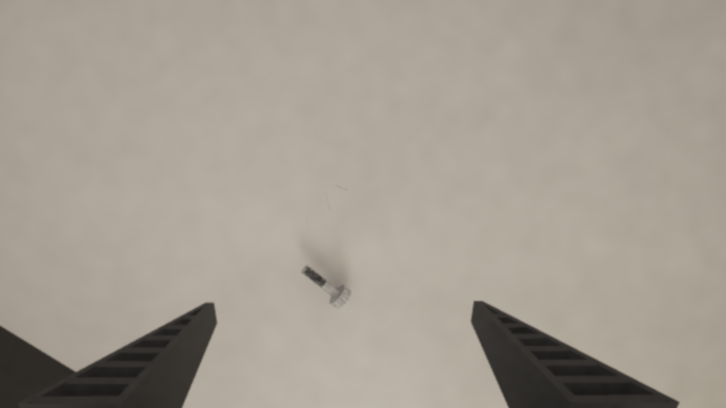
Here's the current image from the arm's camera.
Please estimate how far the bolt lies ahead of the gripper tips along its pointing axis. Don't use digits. Seven centimetres.
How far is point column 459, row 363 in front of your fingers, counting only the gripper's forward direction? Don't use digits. Eight centimetres.
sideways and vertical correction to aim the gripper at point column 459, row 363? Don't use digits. Right eight centimetres, down nine centimetres.
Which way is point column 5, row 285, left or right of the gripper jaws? Left.
